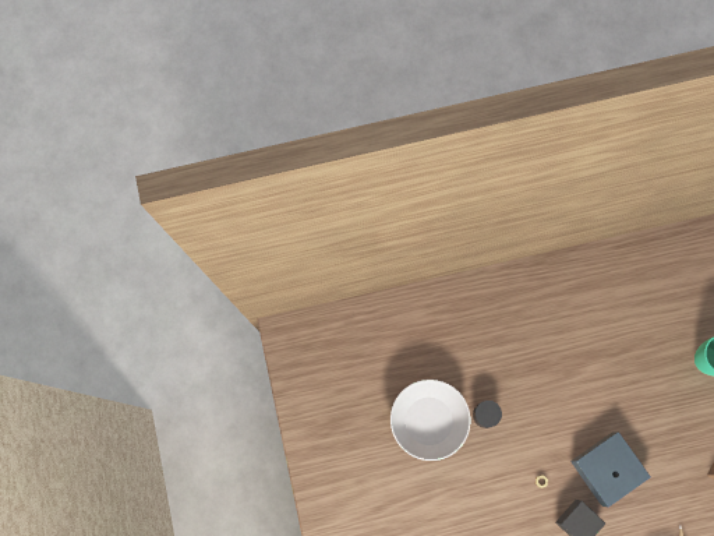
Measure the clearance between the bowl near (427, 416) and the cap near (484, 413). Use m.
0.008m

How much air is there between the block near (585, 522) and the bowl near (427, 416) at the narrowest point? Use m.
0.136m

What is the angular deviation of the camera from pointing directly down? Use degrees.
12°

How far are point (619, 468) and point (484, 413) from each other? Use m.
0.160m

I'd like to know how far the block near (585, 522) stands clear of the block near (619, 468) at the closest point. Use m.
0.015m

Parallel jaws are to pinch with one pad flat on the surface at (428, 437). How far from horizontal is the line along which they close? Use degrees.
88°

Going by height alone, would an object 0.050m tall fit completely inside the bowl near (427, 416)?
no

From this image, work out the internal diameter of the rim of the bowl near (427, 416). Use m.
0.087m

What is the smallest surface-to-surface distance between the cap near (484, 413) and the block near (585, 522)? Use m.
0.122m

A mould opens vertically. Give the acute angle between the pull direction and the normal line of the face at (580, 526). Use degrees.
0°

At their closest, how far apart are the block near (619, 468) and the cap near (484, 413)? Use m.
0.094m

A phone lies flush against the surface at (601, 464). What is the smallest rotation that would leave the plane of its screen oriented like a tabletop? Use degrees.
0°

